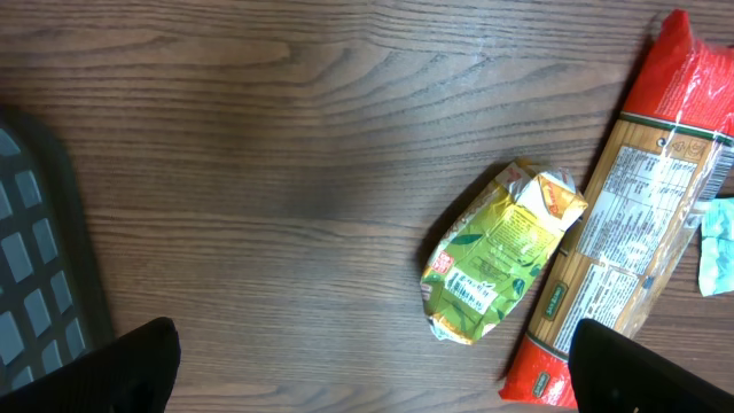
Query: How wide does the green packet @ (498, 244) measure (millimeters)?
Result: 64 millimeters
